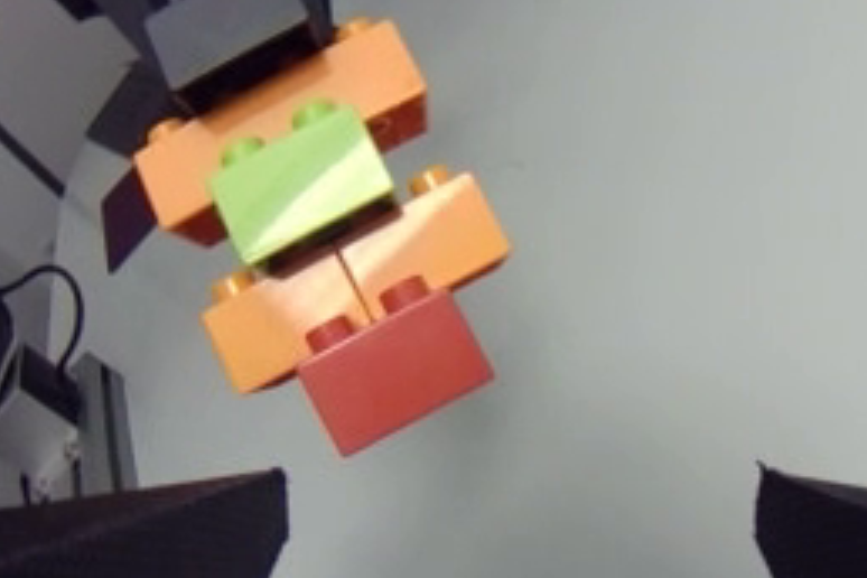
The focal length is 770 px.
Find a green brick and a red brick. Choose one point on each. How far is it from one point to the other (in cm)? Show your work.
Green brick: pixel (304, 176), depth ≈ 13.4 cm
Red brick: pixel (394, 374), depth ≈ 13.4 cm
Difference in the image plane ≈ 4.0 cm
Depth difference = 13.4 - 13.4 = 0.0 cm
Total distance = sqrt(difference in the image plane^2 + depth difference^2) = sqrt(4.0^2 + 0.0^2) = 4.0 cm
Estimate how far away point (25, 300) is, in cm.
239.1
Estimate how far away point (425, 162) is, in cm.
49.1
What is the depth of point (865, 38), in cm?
34.9
